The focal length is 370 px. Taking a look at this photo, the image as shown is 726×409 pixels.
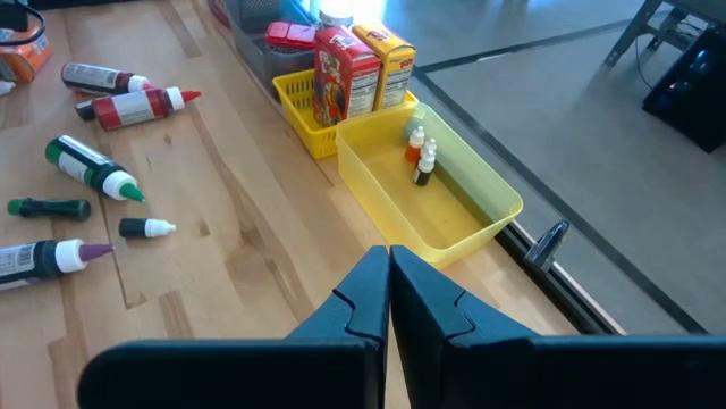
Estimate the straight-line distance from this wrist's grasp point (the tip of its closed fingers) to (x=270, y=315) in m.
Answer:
0.251

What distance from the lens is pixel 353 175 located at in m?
0.404

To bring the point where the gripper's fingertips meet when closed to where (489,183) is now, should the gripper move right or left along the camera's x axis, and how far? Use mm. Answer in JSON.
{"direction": "right", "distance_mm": 129}

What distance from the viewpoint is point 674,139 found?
204.5cm

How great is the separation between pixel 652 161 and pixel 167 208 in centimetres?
230.5

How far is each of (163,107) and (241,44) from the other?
16.8 centimetres

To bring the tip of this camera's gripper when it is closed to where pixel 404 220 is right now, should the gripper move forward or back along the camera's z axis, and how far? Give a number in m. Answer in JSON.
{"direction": "forward", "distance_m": 0.228}

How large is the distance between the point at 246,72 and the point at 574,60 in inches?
102.95

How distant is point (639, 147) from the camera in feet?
6.445

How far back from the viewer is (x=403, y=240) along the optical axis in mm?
354

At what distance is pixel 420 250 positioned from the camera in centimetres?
33.0

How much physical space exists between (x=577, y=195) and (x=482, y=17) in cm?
169.1

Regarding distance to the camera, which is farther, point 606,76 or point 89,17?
point 606,76

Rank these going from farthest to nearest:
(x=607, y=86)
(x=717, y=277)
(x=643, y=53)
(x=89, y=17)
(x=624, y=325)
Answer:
1. (x=643, y=53)
2. (x=607, y=86)
3. (x=717, y=277)
4. (x=624, y=325)
5. (x=89, y=17)

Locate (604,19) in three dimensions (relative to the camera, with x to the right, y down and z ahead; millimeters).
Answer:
(1966, -1467, 2935)

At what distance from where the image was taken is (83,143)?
38.4 cm

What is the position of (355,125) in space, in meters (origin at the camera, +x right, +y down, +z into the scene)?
(-0.005, -0.086, 0.418)

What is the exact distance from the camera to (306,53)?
452mm

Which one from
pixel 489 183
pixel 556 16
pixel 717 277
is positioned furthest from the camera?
pixel 556 16

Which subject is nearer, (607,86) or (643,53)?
(607,86)

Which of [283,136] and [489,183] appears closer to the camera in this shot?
[489,183]

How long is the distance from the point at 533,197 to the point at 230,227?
61.03 inches

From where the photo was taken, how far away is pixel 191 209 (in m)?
0.386

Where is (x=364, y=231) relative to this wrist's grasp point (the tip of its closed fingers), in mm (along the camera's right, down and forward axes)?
(-6, 13, 288)

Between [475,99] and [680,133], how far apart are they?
1.204 metres

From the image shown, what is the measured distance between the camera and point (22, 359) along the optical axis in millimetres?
282

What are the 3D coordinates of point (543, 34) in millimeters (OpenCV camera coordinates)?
(1333, -1214, 2650)
